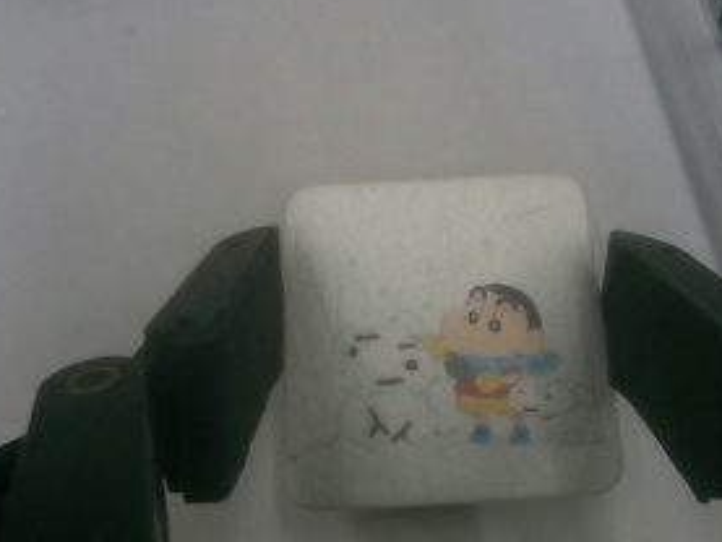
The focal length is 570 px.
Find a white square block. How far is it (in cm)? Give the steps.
Location: (449, 394)
Endpoints: (437, 180), (454, 502)
Size in pixels = √((454 − 437)² + (502 − 180)²) = 322 px
Physical size ≈ 4.9 cm
Depth = focal length × physical size ÷ size in pixels = 570 × 4.9 ÷ 322 = 8.7 cm
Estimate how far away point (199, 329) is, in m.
0.065
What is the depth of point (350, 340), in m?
0.086
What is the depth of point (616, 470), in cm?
8.2
